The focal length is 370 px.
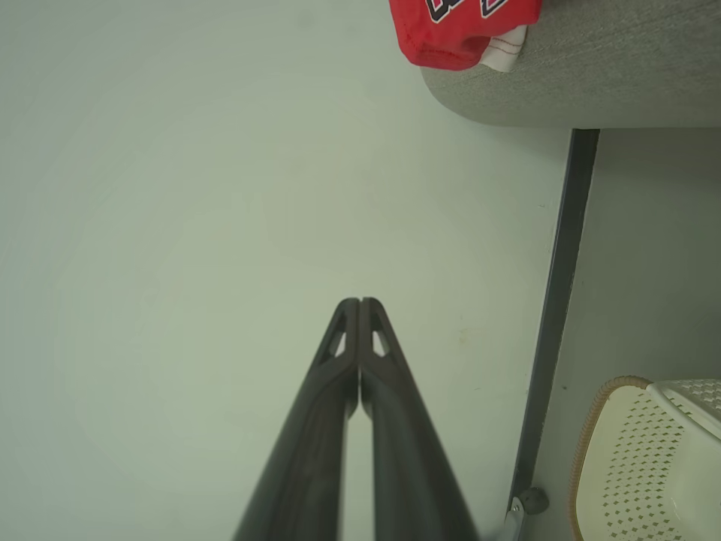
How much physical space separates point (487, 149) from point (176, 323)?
536 mm

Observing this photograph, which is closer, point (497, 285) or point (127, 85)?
point (127, 85)

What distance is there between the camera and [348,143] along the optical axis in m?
0.509

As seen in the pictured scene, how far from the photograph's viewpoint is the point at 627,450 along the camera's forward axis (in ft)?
1.444

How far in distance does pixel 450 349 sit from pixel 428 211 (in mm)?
261

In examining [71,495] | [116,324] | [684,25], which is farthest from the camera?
[71,495]

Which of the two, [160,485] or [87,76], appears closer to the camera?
[87,76]

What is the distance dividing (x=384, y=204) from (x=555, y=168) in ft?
0.893

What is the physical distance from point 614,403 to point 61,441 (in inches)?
33.38

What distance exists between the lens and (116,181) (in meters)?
0.490

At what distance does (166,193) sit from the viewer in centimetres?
50.3

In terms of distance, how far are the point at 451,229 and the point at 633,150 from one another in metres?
0.269

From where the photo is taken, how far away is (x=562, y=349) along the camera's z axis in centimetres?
66.7

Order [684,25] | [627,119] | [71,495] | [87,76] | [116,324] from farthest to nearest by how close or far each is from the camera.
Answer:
1. [71,495]
2. [116,324]
3. [87,76]
4. [627,119]
5. [684,25]

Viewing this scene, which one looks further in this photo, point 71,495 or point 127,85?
point 71,495

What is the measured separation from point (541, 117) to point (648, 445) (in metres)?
0.447

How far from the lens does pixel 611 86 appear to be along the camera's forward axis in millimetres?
193

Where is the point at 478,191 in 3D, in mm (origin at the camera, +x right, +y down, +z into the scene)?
(179, -120, 557)

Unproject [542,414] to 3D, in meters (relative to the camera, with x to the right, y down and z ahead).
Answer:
(0.386, 0.304, 0.730)

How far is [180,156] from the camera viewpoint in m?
0.489

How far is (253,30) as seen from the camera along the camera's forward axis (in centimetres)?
45.0

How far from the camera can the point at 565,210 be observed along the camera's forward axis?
58.2 centimetres

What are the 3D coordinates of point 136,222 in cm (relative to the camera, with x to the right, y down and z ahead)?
(-30.3, -6.5, 51.1)
